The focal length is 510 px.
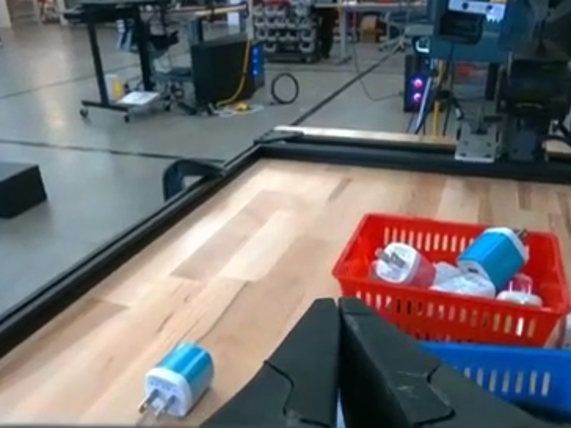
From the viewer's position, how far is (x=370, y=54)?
18.372 feet

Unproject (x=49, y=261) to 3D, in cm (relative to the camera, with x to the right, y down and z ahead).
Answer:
(-102.6, 20.5, 220.9)

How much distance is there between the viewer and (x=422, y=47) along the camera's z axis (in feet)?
3.516

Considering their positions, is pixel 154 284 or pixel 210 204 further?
pixel 210 204

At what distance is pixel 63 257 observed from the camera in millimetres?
2231

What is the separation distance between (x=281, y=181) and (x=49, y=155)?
3.299 metres

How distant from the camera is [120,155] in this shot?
348.2cm

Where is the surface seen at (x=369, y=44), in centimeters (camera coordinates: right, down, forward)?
(92.7, -186.8, 564.9)

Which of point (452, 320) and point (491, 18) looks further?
point (491, 18)

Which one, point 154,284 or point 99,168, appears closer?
point 154,284

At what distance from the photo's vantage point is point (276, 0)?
5051mm

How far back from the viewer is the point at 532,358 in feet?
0.883

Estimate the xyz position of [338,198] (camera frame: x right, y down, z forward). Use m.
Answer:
(0.063, -0.019, 0.613)

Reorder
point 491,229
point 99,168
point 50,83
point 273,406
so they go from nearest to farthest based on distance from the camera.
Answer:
point 273,406, point 491,229, point 99,168, point 50,83

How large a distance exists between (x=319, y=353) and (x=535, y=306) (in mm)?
282

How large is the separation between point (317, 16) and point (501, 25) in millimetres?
5134

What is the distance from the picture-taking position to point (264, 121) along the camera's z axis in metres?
3.978

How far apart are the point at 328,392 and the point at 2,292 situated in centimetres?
226.4

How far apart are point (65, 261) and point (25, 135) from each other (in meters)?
2.181

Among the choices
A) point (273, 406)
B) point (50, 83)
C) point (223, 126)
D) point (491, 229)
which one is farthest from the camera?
point (50, 83)

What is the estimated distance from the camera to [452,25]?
45.3cm

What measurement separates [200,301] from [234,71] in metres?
4.078

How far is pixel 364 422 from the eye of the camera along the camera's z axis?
0.079 m
